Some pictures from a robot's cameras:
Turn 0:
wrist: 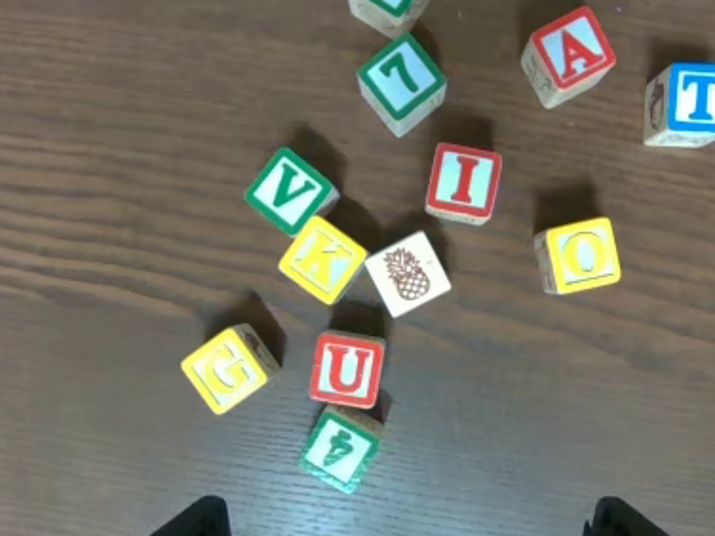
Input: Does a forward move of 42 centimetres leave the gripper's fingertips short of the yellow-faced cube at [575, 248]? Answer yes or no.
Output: no
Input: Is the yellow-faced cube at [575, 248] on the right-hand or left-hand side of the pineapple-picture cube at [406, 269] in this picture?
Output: right
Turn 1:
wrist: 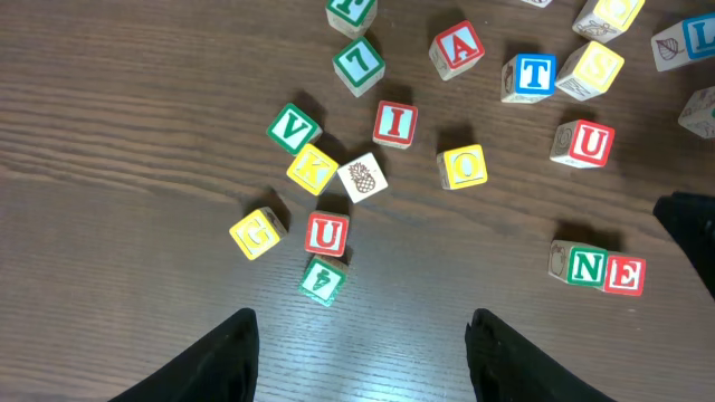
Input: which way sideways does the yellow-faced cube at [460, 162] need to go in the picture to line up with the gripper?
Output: left
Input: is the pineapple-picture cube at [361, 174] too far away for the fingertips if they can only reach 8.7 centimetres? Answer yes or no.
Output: yes
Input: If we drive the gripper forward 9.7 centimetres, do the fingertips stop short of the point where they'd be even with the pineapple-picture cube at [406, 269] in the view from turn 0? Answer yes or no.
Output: yes
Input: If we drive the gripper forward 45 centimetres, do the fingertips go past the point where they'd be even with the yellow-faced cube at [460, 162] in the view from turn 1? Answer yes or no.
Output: yes
